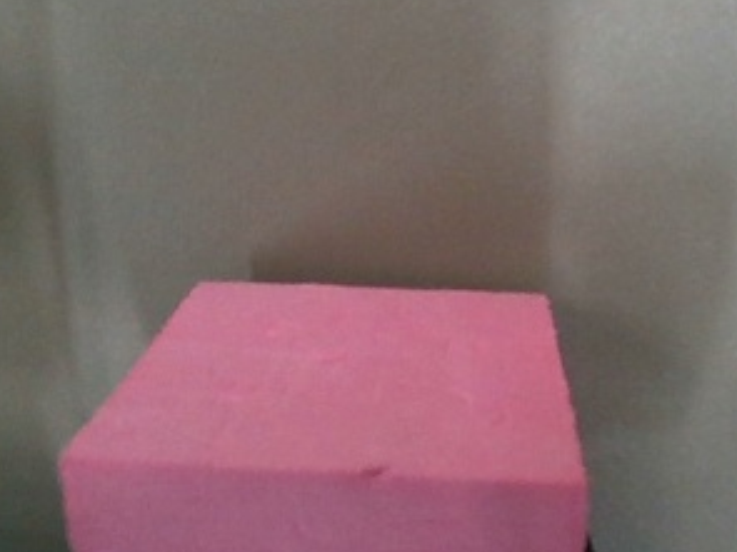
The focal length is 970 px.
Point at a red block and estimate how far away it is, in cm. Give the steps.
Location: (326, 490)
Edges: (73, 547), (583, 547)
Size in the image = 583 - 73 = 510 px
Physical size: about 5.9 cm
Distance from the camera = focal length * physical size / size in the image = 970 * 5.9 / 510 = 11.2 cm
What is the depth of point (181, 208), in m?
0.167
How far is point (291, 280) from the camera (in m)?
0.169
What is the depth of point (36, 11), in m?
0.159
